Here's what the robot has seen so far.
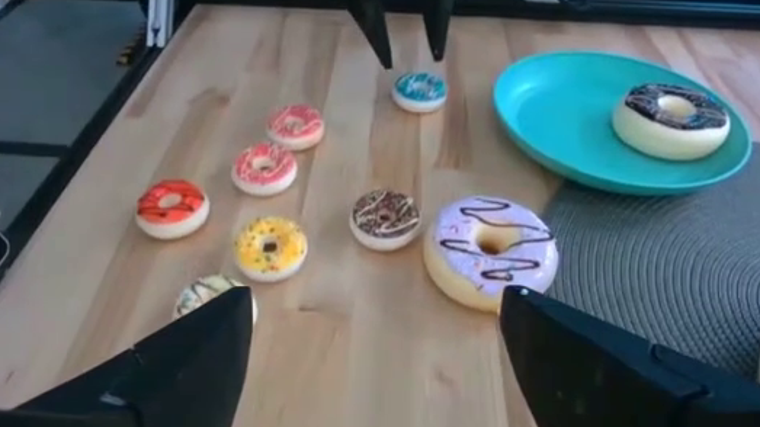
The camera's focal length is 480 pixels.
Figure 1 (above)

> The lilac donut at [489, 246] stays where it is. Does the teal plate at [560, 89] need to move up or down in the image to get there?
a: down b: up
a
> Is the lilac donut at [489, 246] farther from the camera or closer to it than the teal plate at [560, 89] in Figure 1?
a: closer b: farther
a
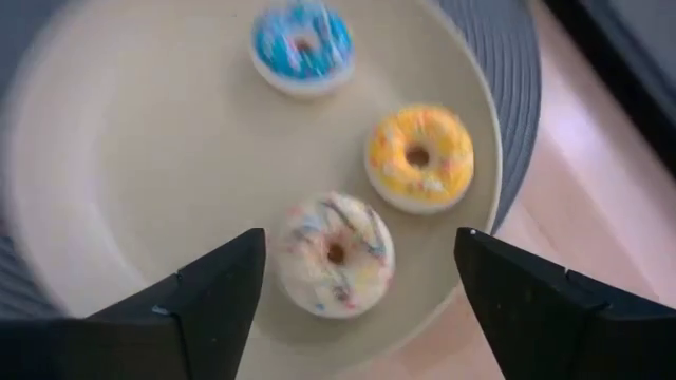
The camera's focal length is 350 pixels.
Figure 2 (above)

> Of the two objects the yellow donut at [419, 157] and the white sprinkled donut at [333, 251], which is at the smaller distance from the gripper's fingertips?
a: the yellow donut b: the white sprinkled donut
b
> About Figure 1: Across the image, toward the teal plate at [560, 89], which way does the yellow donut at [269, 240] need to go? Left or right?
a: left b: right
b
